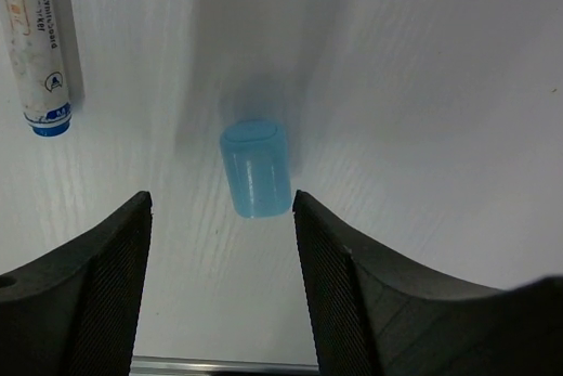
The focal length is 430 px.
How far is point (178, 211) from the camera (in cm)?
19.2
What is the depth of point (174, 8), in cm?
13.1
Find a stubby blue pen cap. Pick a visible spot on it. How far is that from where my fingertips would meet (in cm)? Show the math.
Where the fingertips would meet: pixel (221, 201), depth ≈ 14.9 cm
Stubby blue pen cap: pixel (253, 145), depth ≈ 14.9 cm
Forward = object depth − fingertip depth = 14.9 − 14.9 = 0.0 cm
Right of the fingertips ≈ 1.2 cm
Down from the fingertips ≈ -1.9 cm
Straight-line distance = √(forward² + right² + down²) = √(0.0² + 1.2² + (-1.9)²) = 2.2 cm
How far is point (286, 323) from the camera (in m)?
0.260
